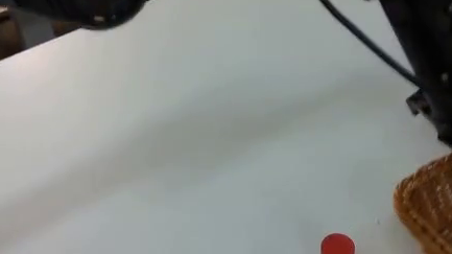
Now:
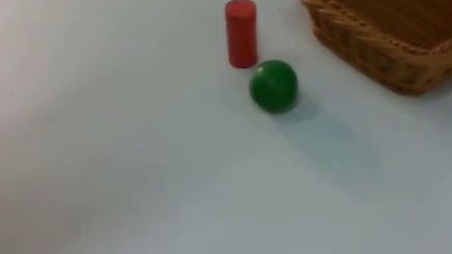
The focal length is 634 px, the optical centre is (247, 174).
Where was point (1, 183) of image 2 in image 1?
out of view
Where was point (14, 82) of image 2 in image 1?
out of view
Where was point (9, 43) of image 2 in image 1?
[101, 233]
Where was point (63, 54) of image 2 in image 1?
out of view
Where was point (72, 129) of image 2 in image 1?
out of view
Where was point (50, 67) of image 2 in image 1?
out of view
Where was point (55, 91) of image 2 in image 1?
out of view
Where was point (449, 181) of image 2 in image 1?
out of view
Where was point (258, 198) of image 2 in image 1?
out of view
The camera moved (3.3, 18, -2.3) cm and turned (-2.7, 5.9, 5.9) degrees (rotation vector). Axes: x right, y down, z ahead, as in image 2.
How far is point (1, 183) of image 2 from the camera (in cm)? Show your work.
In image 1: out of view, so can't triangulate
Estimated depth ≈ 52.5 cm
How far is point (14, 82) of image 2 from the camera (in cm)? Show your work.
In image 1: out of view, so can't triangulate
Estimated depth ≈ 60.9 cm
